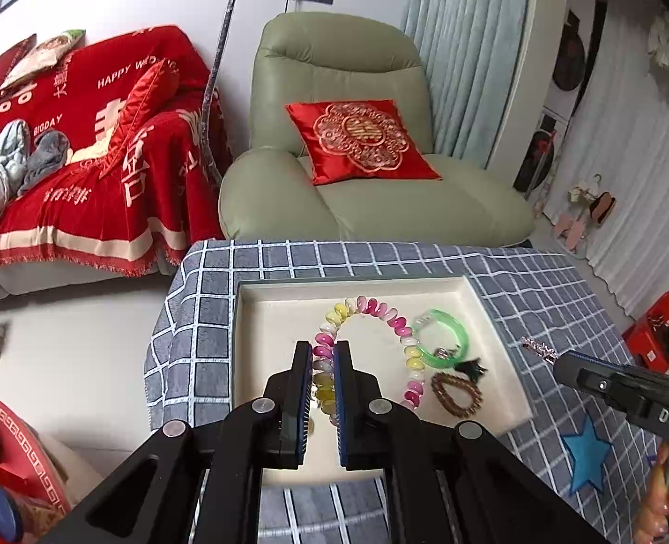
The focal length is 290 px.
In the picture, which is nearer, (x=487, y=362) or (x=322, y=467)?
(x=322, y=467)

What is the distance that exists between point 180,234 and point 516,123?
139.8 centimetres

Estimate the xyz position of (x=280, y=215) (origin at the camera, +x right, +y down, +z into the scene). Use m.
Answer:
(-0.110, -0.116, 0.581)

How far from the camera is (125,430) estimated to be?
1.980 ft

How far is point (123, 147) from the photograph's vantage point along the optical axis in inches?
25.16

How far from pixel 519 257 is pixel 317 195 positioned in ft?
1.62

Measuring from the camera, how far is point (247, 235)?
0.55 meters

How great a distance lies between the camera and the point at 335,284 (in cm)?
32.8

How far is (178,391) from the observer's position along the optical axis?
22.8cm

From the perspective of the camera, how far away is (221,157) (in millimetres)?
1175

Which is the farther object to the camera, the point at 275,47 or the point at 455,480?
the point at 275,47

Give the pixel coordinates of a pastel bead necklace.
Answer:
(384,318)

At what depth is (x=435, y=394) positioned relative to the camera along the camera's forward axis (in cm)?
26.6

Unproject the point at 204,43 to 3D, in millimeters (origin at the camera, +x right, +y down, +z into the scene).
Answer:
(-611, -1111, 964)

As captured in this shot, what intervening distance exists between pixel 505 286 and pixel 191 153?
742 millimetres

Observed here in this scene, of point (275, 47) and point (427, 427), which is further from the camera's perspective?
point (275, 47)

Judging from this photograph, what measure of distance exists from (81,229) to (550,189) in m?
2.94

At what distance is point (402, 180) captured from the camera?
0.82 metres
